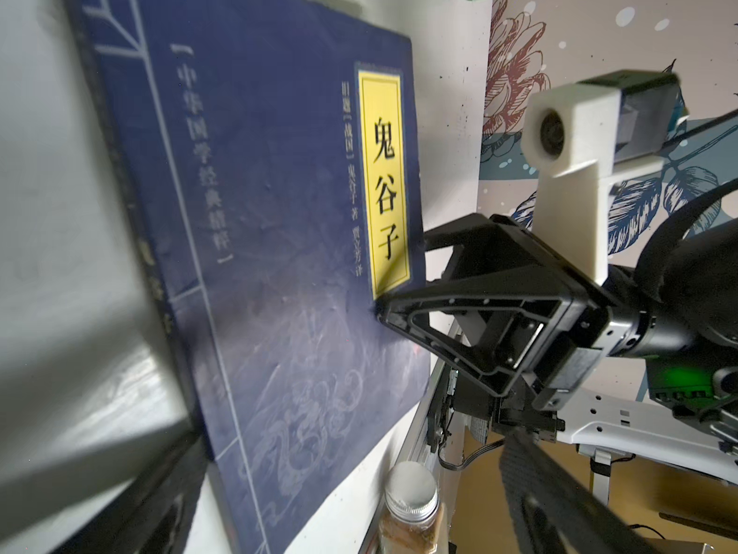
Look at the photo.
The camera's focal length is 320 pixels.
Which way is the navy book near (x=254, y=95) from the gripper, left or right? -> Left
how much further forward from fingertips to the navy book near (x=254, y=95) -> 3.6 centimetres
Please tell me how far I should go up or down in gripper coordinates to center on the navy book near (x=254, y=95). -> 8.8 centimetres up
